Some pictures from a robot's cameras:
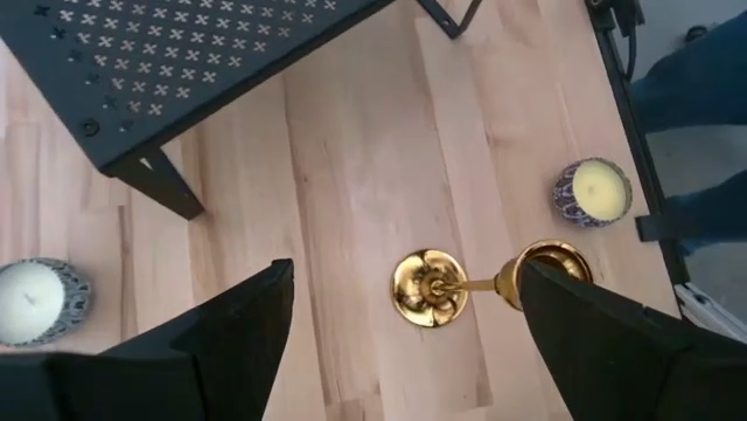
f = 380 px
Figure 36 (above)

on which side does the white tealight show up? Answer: left
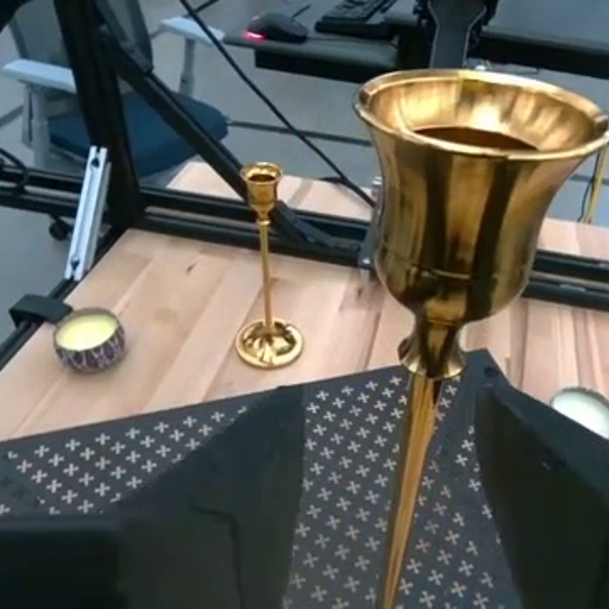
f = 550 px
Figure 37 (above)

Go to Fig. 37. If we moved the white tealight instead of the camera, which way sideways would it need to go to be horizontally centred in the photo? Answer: left
